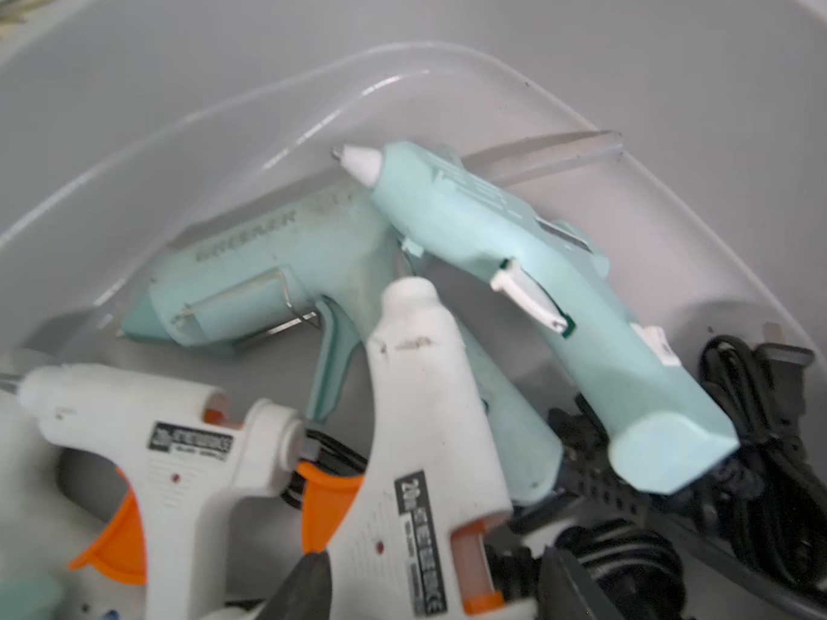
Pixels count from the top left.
Query: In the wrist camera image, what side-to-side and up-down translation aligns the tool tip with the white labelled glue gun at pixel x=419, y=449? I need it in millimeters. Use signs: + is right and down.
Result: -4, -15
Query: Please estimate how far the white labelled glue gun at pixel x=419, y=449 lies ahead of the gripper tips along its pointing axis. I need it in millimeters.
Result: 21
